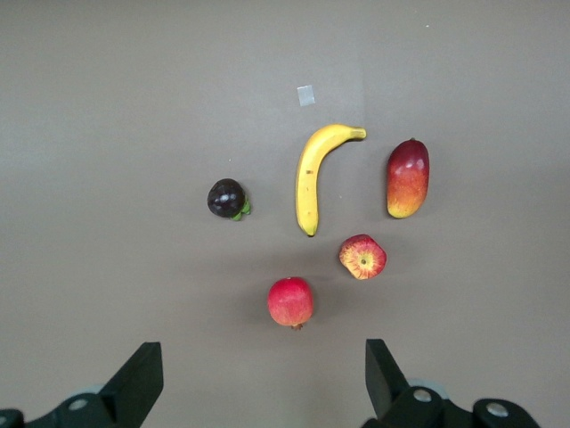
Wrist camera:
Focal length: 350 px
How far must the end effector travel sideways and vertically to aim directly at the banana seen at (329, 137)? 7.5 cm right / 15.3 cm up
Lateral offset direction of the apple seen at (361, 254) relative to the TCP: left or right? right
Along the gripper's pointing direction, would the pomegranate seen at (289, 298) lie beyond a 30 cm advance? yes
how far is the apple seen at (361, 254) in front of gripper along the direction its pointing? roughly 36.4 cm
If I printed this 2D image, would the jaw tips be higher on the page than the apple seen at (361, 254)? no
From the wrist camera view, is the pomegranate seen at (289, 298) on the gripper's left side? no
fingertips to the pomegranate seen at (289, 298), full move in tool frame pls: 1.3 cm right / 9.6 cm down / 36.9 cm forward
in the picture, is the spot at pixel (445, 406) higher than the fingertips no
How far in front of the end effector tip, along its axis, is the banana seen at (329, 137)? roughly 38.5 cm
